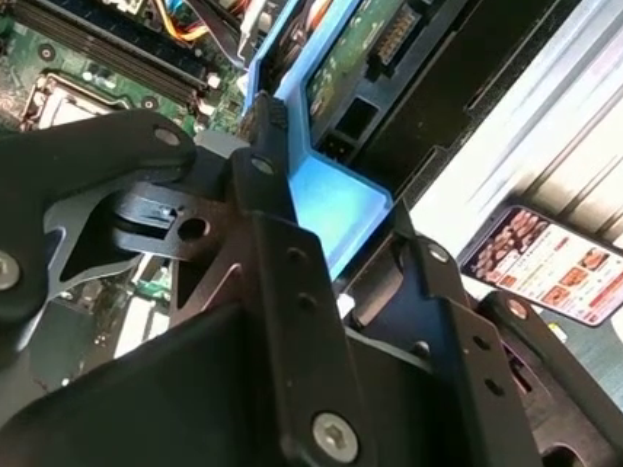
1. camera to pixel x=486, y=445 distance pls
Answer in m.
0.076m
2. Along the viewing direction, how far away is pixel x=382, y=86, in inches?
4.9in
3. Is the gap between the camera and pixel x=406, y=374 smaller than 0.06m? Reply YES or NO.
NO
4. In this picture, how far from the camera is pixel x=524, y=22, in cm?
11.4cm
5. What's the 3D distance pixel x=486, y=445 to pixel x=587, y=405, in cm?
3.7cm
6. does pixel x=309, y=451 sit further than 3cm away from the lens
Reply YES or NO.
YES
